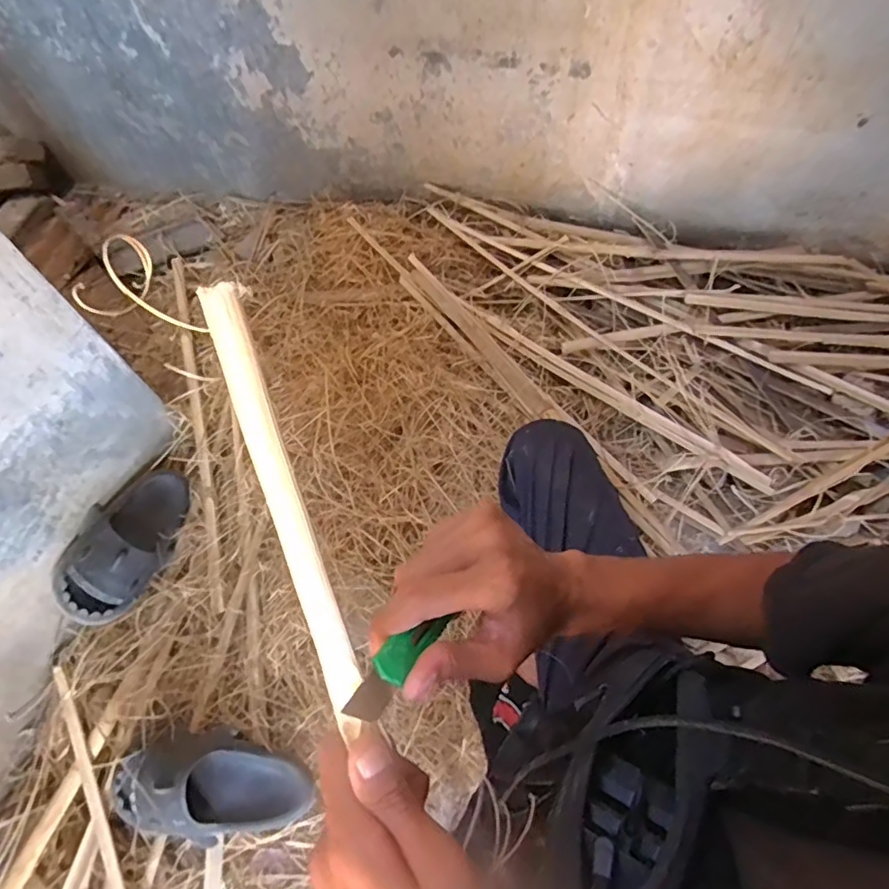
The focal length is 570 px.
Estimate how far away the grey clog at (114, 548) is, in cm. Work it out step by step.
Opposite edges: (179, 474), (68, 618)
Actual size ≈ 30.9 cm
Size in the image = √((179 - 68)² + (618 - 474)²) = 182 px
Depth = focal length · actual size / size in the image = 570 · 30.9 / 182 = 96.8 cm
